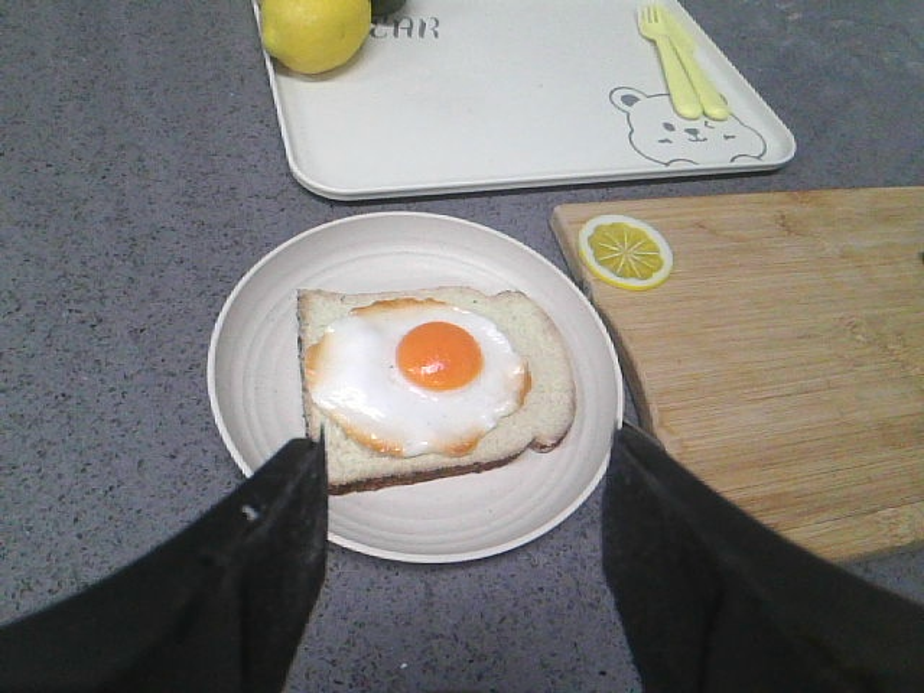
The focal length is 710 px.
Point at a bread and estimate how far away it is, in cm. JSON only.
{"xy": [537, 426], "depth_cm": 33.9}
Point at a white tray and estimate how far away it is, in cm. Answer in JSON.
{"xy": [472, 94], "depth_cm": 52.3}
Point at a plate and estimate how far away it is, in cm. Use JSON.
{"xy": [477, 516], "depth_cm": 32.0}
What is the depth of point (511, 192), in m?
0.466
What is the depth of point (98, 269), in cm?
37.3
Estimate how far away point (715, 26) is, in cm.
65.7
